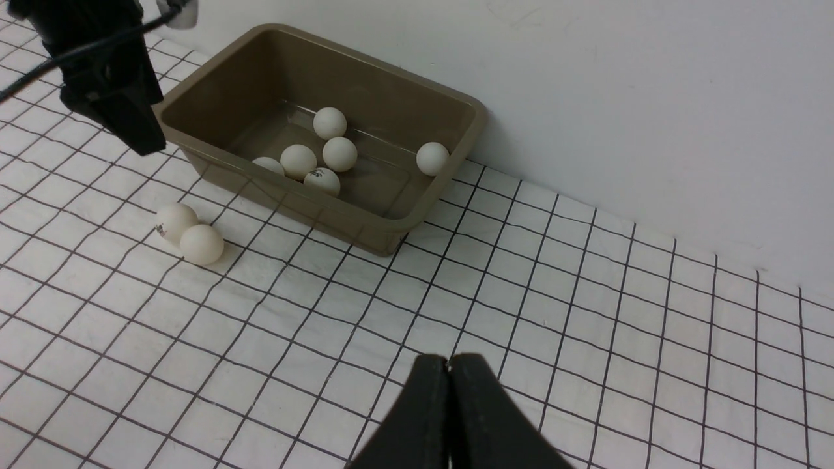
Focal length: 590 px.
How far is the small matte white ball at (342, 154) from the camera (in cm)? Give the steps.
Actual size ≈ 3.9 cm
Opposite edges: (322, 154), (357, 154)
Size in the image = 357 − 322 = 35 px
Distance from the camera = focal length × actual size ÷ size in the image = 590 × 3.9 ÷ 35 = 65.7 cm
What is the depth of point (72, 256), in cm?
58.7
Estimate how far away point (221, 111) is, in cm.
68.1
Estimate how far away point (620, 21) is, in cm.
54.7
